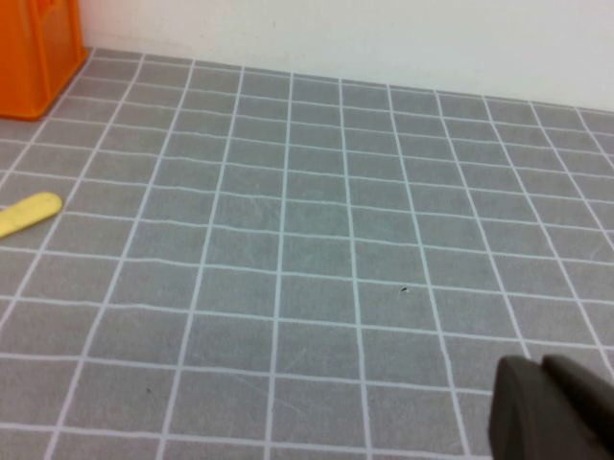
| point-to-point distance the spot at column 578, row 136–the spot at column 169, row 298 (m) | 0.468 |
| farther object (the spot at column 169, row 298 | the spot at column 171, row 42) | spot at column 171, row 42 |
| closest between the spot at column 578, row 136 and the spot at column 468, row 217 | spot at column 468, row 217 |
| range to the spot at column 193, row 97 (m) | 0.574 |
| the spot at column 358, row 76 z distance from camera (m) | 0.650 |
